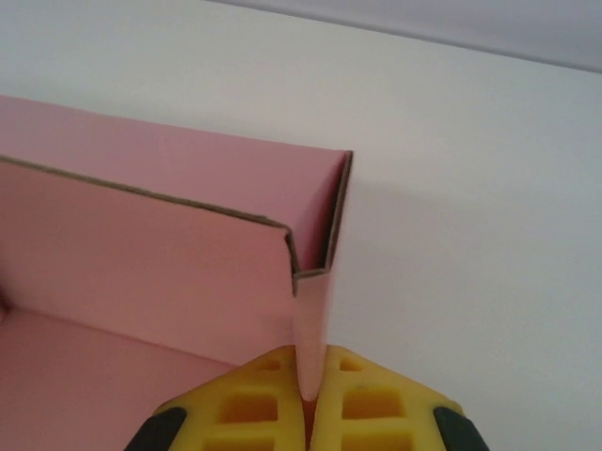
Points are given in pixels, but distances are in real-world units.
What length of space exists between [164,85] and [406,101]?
0.238 meters

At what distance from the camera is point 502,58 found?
403 mm

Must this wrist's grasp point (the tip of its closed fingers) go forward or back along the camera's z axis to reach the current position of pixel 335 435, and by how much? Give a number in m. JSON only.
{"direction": "back", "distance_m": 0.037}

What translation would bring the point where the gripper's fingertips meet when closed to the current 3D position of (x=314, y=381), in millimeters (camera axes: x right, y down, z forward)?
(1, -5, -21)

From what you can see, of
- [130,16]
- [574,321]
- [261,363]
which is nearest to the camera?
[261,363]

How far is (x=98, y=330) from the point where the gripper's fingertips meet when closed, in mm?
92

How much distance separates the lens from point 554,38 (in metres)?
0.420

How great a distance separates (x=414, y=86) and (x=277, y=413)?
371 mm

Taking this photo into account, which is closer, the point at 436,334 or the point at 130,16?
the point at 436,334

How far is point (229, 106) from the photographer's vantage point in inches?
13.54

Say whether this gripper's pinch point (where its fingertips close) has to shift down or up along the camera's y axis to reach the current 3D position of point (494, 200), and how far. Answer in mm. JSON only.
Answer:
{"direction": "up", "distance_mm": 55}

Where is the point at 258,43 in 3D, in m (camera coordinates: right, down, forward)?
(-0.049, -0.199, 0.401)

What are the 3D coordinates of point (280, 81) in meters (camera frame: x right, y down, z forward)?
(-0.022, -0.144, 0.368)

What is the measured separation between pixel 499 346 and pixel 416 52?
1.043ft

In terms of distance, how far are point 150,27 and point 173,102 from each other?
0.445ft

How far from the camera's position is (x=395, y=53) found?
401mm

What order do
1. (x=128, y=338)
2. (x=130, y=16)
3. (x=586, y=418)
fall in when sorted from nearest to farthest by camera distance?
(x=128, y=338) < (x=586, y=418) < (x=130, y=16)

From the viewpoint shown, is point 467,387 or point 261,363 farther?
point 467,387

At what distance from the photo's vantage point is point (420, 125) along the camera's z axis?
34.0 centimetres

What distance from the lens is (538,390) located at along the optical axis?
0.219m

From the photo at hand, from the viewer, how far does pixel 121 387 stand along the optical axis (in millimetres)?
130

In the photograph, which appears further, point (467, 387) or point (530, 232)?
point (530, 232)

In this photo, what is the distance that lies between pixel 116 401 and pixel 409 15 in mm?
477

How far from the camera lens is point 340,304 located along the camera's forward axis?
0.243 meters

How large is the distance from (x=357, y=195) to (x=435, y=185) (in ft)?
0.220

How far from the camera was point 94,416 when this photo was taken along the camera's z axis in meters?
0.124

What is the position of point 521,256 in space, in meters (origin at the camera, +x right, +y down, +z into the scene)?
(0.161, 0.023, 0.269)
